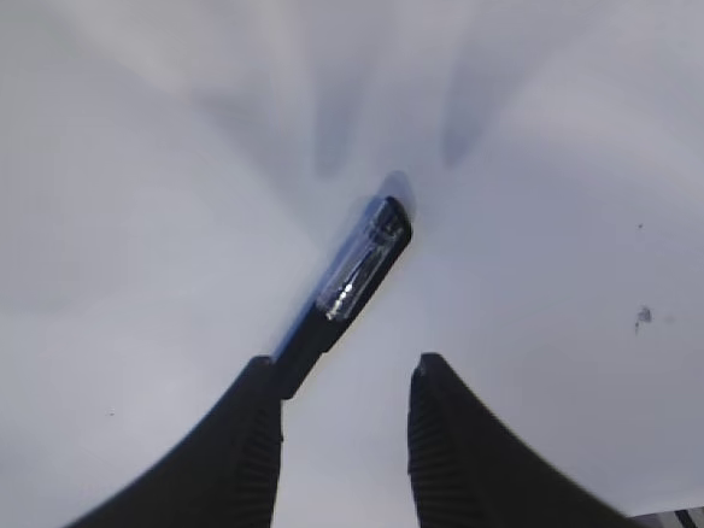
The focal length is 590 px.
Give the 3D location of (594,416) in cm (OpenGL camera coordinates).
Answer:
(8.1, -5.1, -20.2)

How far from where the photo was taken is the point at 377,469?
20.3 centimetres

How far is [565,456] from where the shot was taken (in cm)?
20.8

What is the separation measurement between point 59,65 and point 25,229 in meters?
0.045

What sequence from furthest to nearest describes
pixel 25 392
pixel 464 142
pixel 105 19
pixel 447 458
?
pixel 25 392
pixel 464 142
pixel 105 19
pixel 447 458

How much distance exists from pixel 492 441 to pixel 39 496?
17.1cm

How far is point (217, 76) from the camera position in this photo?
0.144 meters

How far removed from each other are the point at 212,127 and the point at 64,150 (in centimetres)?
3.7

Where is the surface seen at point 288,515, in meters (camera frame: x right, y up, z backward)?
(-0.022, -0.087, -0.208)

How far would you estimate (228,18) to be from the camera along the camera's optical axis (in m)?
0.139

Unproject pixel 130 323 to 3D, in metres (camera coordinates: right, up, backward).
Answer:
(-0.064, -0.017, -0.171)

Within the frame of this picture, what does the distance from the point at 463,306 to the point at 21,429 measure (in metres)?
0.140

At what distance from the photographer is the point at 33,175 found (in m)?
0.151

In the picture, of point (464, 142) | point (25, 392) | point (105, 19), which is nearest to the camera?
point (105, 19)

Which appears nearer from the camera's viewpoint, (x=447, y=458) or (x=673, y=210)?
(x=447, y=458)

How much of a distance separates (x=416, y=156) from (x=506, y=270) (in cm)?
4.5

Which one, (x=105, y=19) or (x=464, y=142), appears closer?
(x=105, y=19)

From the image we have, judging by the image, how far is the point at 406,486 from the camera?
20.8 cm

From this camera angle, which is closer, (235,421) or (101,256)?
(235,421)

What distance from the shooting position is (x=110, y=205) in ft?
0.510

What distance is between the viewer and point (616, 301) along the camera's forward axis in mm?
183

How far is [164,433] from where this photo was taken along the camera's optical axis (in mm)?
189

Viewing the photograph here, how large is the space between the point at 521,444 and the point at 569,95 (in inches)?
4.10
